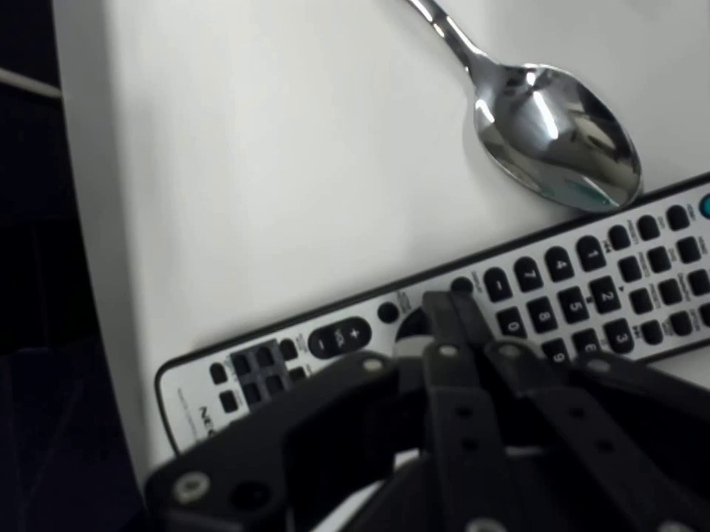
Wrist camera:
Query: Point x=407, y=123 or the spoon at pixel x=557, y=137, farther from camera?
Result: point x=407, y=123
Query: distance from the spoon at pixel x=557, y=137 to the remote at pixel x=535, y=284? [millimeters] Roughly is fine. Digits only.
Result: 46
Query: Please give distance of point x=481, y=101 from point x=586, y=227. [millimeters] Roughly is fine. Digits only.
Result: 55
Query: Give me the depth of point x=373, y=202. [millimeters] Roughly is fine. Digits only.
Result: 198
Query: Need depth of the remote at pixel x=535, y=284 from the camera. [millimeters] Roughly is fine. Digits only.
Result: 173
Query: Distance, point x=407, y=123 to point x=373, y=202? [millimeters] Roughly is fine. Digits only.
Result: 31
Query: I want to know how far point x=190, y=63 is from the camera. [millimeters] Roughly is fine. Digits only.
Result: 203
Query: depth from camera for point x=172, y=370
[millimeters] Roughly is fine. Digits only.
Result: 190
